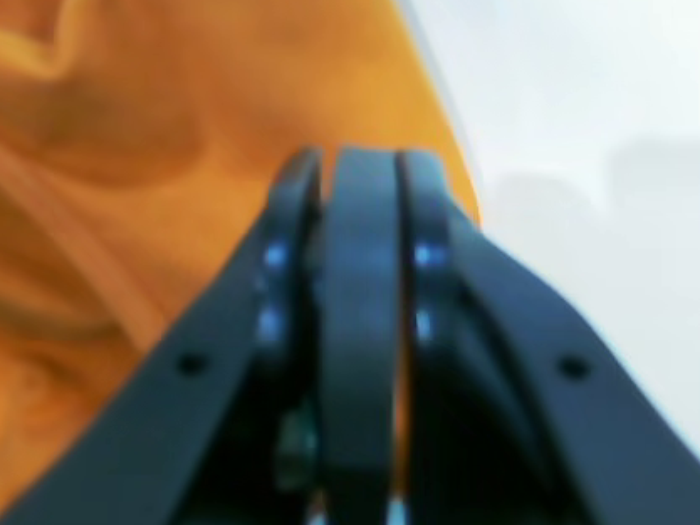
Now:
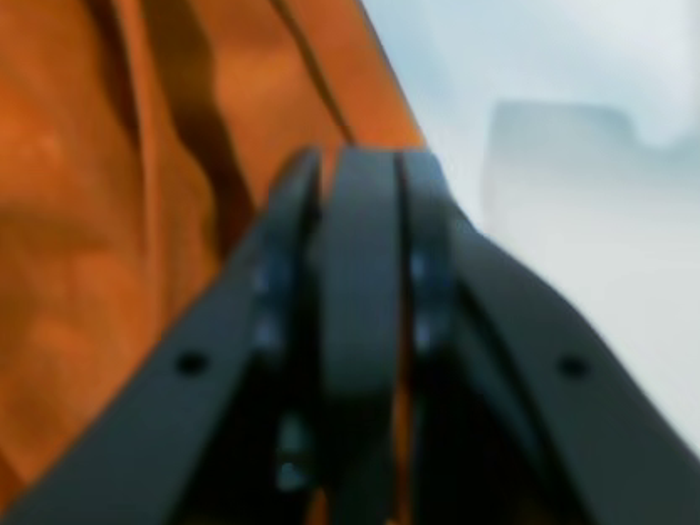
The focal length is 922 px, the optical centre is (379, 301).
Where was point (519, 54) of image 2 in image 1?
out of view
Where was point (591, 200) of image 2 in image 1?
out of view
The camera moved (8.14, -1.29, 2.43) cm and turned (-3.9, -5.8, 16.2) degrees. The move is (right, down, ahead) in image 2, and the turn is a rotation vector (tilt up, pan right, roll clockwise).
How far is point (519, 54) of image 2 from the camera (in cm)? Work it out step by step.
In image 1: out of view, so can't triangulate
Estimated depth ≈ 16.9 cm
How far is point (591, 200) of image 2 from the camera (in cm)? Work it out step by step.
In image 1: out of view, so can't triangulate
Estimated depth ≈ 18.0 cm
